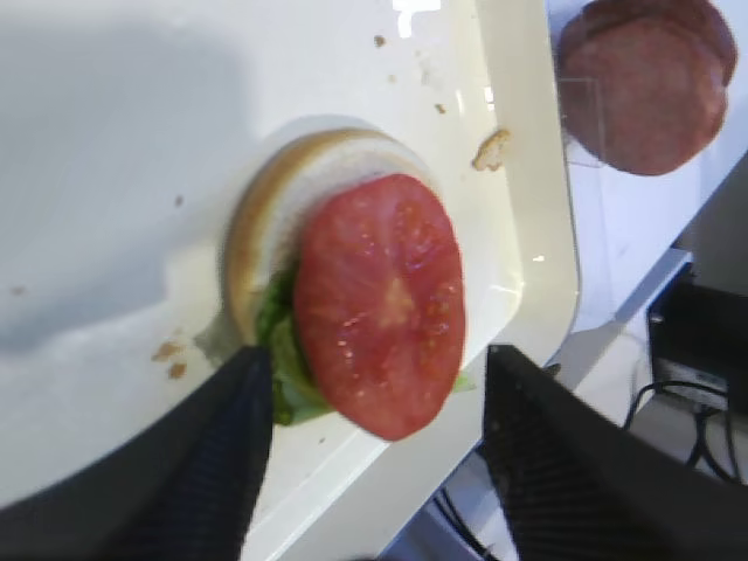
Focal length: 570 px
How far to go forward till I'm level with the tomato slice?
a. 8.6 cm b. 4.0 cm c. 1.8 cm
b
Up-down offset from the TCP line to the tomato slice, per the wrist camera?
up by 0.3 cm
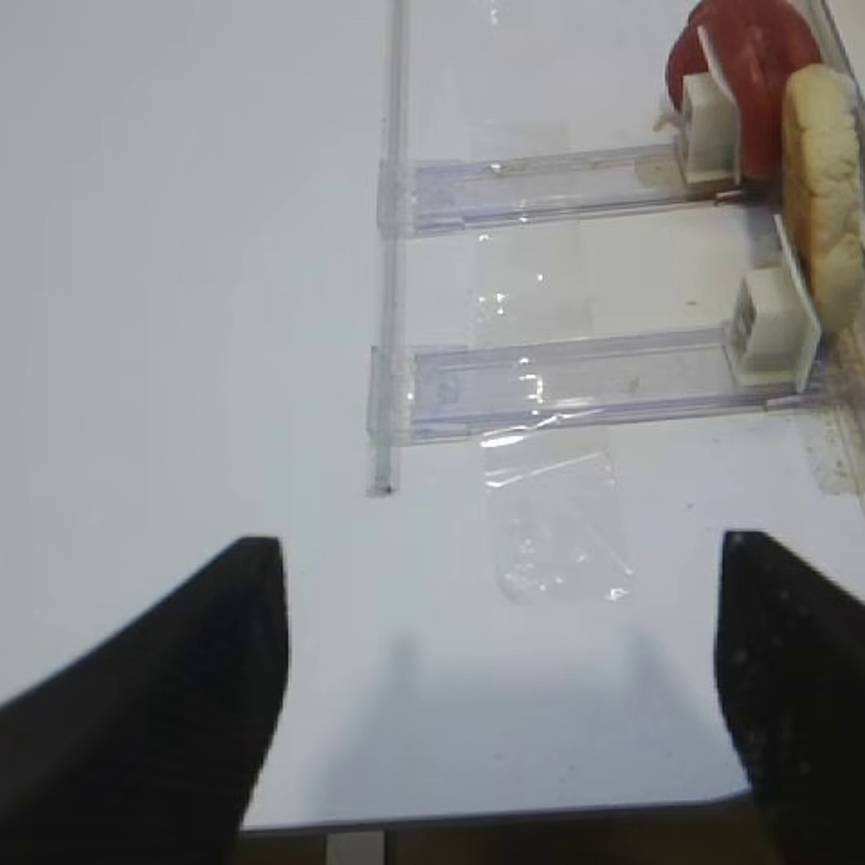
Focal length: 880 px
How far to go forward till I'm level with the tomato slice?
a. 24.8 cm b. 16.8 cm
a
Up-down offset from the TCP line to the tomato slice, per the wrist camera?
a. up by 7.2 cm b. down by 7.2 cm
a
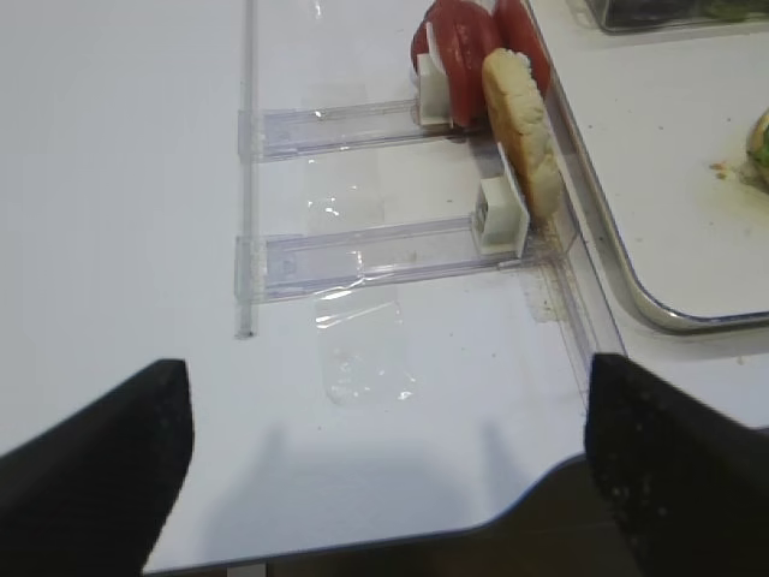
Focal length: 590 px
How far to go forward till I'm level with the tomato slice at pixel x=517, y=24?
a. 13.5 cm b. 25.5 cm
b
Up-down offset from the TCP line to the tomato slice at pixel x=517, y=24, per the wrist camera?
a. down by 7.2 cm b. up by 7.2 cm
b
